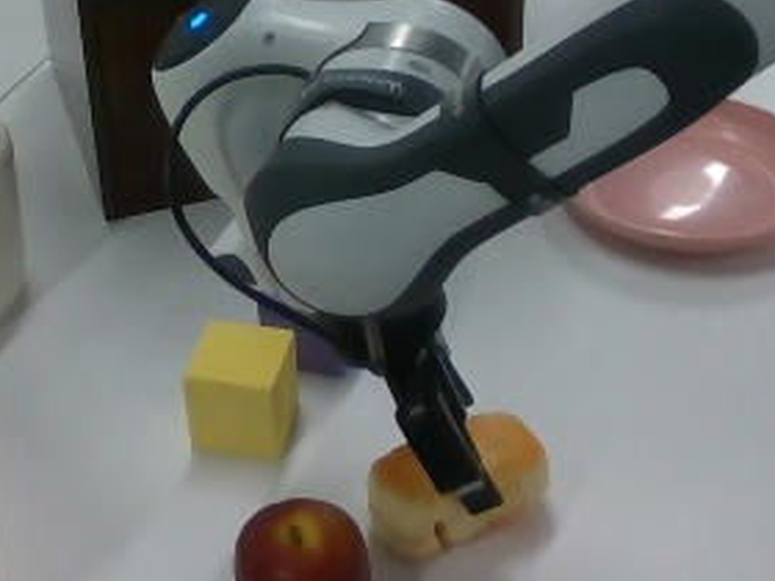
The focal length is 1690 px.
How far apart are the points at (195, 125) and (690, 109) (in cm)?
27.2
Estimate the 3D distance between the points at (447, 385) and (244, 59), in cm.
25.1
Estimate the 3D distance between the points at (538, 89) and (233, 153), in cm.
21.4
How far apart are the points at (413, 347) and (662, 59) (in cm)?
32.0
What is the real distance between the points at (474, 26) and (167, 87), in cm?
15.8
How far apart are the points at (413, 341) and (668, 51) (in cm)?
32.2
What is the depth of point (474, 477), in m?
0.941
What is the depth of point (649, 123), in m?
0.688
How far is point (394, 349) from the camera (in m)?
0.941
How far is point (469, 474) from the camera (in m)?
0.940
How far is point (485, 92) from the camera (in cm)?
71.3
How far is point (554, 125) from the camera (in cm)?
69.8
